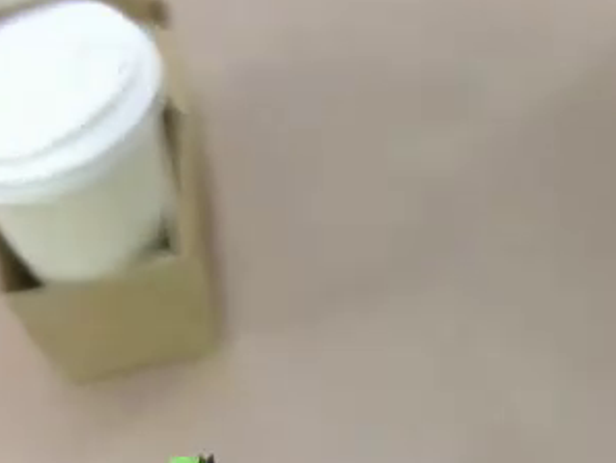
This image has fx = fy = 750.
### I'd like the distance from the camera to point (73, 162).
approximately 26 centimeters

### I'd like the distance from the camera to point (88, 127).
approximately 26 centimeters

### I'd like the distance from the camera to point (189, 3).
approximately 53 centimeters

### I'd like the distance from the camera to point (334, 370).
approximately 37 centimeters

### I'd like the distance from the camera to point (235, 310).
approximately 39 centimeters

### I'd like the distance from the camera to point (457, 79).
approximately 47 centimeters

